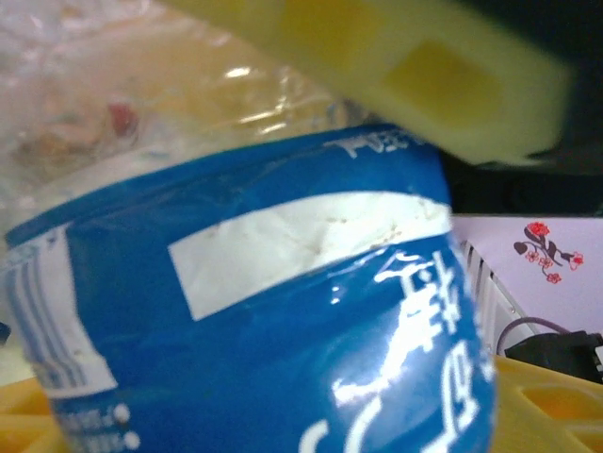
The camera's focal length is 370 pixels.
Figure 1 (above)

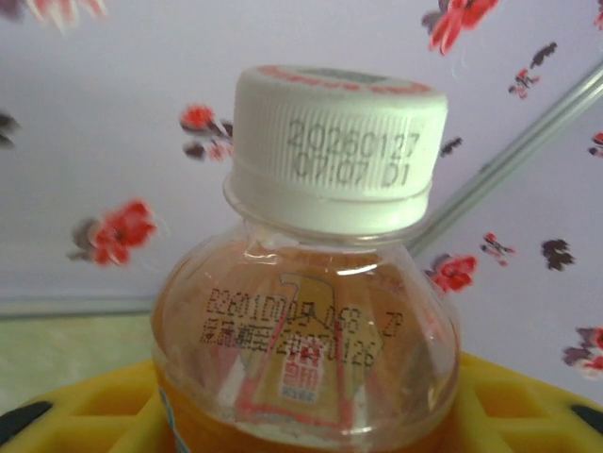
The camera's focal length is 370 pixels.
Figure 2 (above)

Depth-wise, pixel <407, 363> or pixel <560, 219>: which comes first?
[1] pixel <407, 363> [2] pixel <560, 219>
[1] pixel <407, 363>
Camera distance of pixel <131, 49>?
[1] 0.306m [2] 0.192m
[1] 0.306m
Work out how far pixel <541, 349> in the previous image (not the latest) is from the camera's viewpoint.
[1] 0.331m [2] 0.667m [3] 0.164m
[1] 0.331m
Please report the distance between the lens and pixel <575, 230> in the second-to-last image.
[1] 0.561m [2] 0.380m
[1] 0.561m
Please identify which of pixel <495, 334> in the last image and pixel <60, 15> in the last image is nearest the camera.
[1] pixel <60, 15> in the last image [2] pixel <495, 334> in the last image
[1] pixel <60, 15> in the last image
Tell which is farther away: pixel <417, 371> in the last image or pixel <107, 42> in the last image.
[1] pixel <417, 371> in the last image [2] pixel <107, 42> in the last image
[2] pixel <107, 42> in the last image
